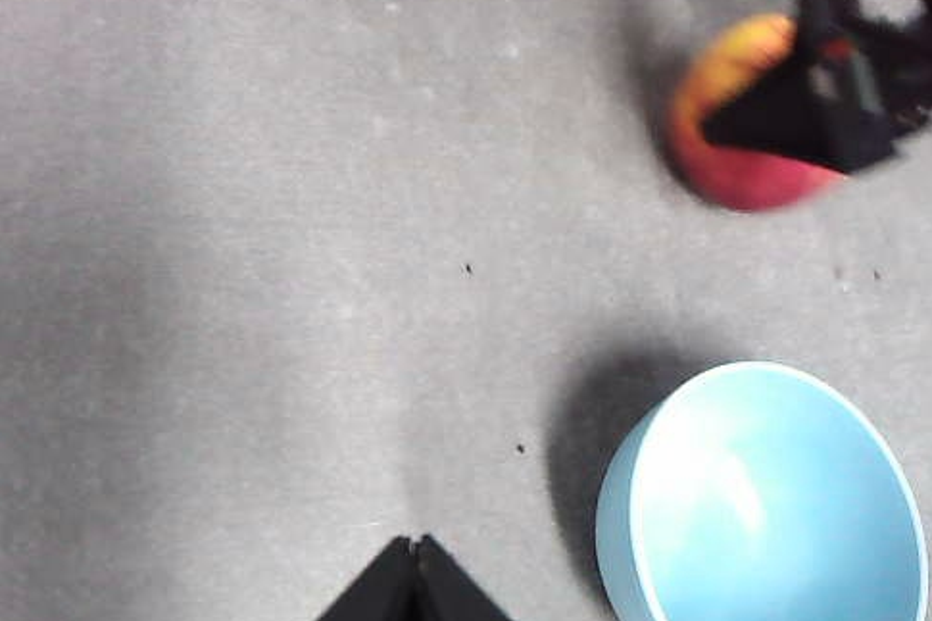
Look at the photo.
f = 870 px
Prompt: Could the gripper sweep through the whole right half of the photo and hit the apple?
1. yes
2. no
Response: 1

Prompt: Starting from the middle of the photo, should the arm slide left or right to avoid the apple?
1. right
2. left
Response: 2

